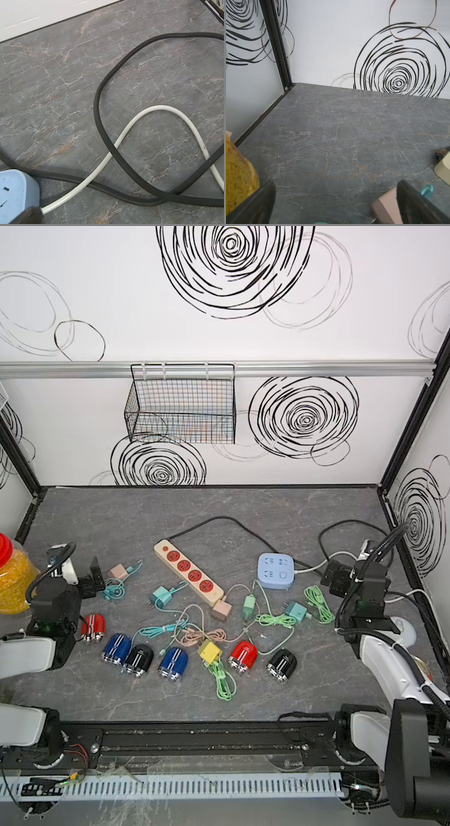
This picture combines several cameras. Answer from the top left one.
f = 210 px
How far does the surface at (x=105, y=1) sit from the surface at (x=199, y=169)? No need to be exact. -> 0.40 m
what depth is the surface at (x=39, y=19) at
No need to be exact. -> 0.47 m
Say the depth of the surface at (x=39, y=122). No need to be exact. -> 0.32 m
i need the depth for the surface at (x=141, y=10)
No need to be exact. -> 0.39 m
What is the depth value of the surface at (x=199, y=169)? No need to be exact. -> 0.21 m
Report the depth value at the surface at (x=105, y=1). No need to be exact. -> 0.46 m
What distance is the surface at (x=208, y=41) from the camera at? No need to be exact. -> 0.30 m
